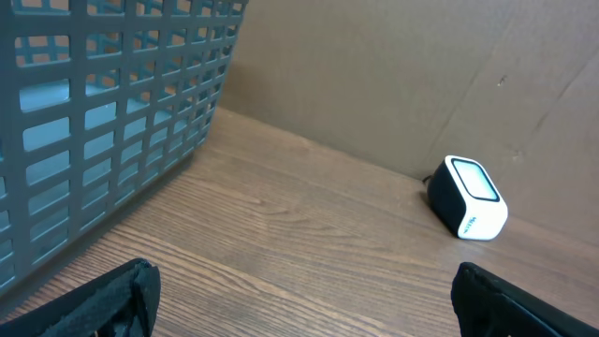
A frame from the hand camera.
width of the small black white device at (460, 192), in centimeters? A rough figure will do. 14 centimeters
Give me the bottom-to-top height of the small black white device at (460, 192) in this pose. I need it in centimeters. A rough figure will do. 9 centimeters
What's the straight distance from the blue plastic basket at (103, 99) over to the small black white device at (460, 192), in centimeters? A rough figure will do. 47 centimeters
